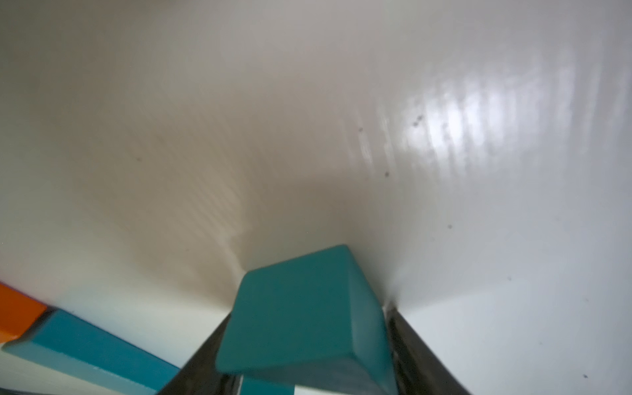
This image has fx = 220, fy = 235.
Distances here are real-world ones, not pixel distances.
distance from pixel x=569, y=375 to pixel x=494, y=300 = 98 millimetres
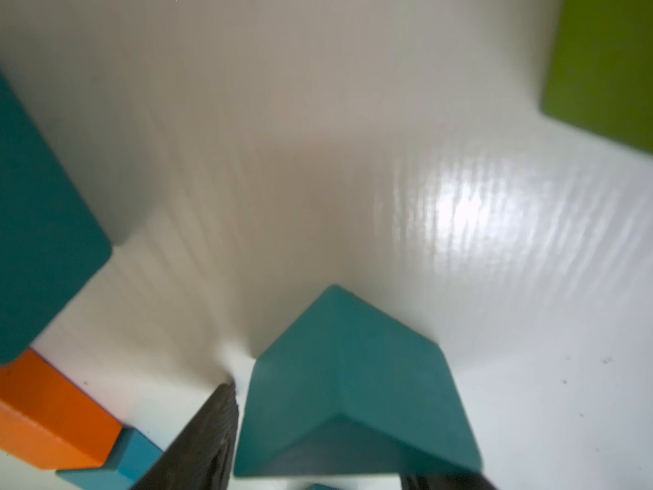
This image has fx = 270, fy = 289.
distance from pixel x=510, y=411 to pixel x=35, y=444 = 169 millimetres
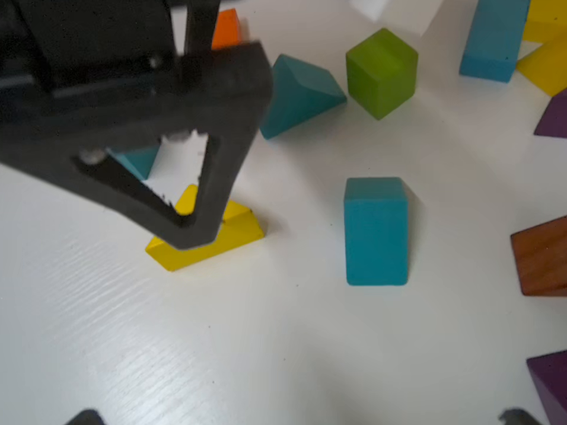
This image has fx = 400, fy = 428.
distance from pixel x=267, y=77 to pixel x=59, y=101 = 47 millimetres
